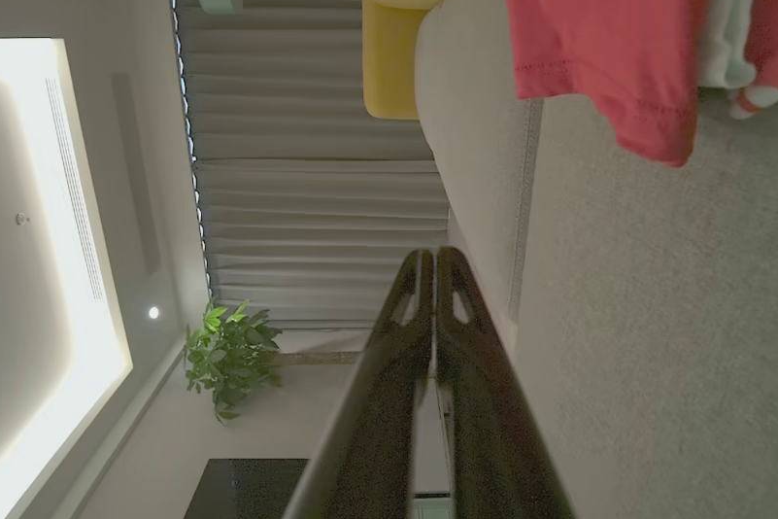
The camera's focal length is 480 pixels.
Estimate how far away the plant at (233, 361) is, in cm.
334.6
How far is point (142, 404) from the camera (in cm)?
336.7
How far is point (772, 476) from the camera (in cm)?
14.0
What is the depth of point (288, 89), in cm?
357.7
